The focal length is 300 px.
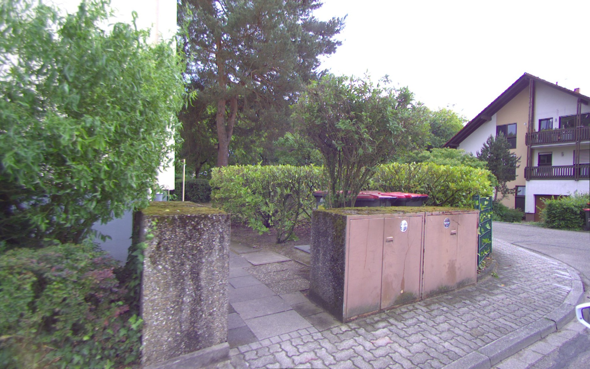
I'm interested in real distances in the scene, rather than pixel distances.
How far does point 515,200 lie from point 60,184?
33372 millimetres

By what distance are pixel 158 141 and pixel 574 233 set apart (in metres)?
12.9

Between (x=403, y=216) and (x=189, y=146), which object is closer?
(x=403, y=216)

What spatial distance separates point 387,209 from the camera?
11.7 ft

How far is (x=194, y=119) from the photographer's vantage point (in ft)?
56.5

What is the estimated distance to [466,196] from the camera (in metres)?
4.89

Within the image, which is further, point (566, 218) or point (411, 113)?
point (566, 218)

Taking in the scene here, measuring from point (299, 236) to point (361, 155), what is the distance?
10.7 ft

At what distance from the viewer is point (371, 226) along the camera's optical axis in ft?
10.8

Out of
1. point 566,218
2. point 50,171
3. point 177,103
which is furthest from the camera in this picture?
point 566,218

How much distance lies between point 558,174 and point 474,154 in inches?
244

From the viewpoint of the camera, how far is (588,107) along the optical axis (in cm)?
2345

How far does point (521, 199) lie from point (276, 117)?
24.1 meters

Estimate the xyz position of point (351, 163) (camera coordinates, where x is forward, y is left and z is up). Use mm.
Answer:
(4321, -776, 319)

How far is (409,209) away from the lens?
374 centimetres

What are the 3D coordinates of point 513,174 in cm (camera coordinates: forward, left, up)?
(2775, -1979, 110)

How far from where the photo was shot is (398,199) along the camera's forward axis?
462 cm

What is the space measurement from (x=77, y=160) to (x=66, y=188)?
0.70 ft

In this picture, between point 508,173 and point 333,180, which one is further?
point 508,173

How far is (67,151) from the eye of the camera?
2.10 metres

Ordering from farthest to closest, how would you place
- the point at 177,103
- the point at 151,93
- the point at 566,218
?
the point at 566,218, the point at 177,103, the point at 151,93

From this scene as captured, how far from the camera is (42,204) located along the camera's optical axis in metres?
2.37

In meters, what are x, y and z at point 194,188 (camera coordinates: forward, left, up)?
(15.57, 5.28, -0.08)
